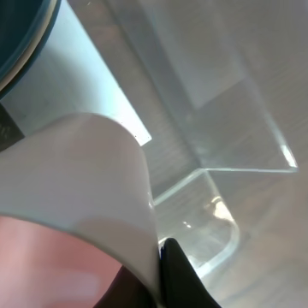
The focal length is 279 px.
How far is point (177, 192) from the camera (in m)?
0.219
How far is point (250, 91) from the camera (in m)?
0.233
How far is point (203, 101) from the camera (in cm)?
22.1
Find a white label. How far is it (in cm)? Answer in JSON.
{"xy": [93, 81], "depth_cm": 19.3}
